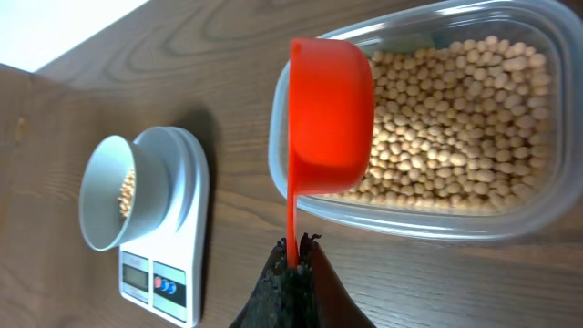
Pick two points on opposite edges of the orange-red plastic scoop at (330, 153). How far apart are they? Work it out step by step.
True size ≈ 2.8 cm
Edges: (289, 152), (369, 154)
Apparent size = √((369 − 289)² + (154 − 152)²) = 80 px
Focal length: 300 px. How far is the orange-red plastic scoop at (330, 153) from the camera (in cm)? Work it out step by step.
Distance from the camera = focal length × true size ÷ apparent size = 300 × 2.8 ÷ 80 = 10.5 cm
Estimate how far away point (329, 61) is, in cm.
10.1
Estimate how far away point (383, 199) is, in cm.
18.2
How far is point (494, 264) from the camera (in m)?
0.18
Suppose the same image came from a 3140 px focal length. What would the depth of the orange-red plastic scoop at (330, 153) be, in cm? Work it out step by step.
Distance from the camera = focal length × true size ÷ apparent size = 3140 × 2.8 ÷ 80 = 109.9 cm
